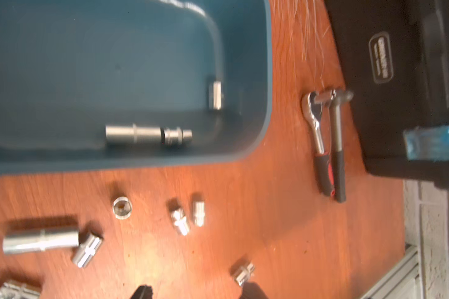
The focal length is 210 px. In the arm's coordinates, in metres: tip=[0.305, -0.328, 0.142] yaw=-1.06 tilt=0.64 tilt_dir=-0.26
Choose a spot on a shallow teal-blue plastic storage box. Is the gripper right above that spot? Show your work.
Shallow teal-blue plastic storage box: at (260, 64)
Spot straight below the gripper: (142, 221)
Error right in the image ≈ 0.094 m
Error up in the image ≈ 0.139 m
Image right, in the arm's axes = (cos(yaw), sin(yaw)) = (cos(-1.06), sin(-1.06)) = (0.489, -0.872)
Image up, in the arm's axes = (-sin(yaw), cos(yaw)) = (0.872, 0.489)
Move = error right × image right + error up × image up = 0.094 × (0.489, -0.872) + 0.139 × (0.872, 0.489) = (0.167, -0.014) m
Goal = tip + move = (0.305, -0.328) + (0.167, -0.014) = (0.472, -0.342) m
Distance to move = √(0.167² + (-0.014)²) = 0.168 m
Lined up (within 0.02 m)? 0.168 ≥ 0.02, so no
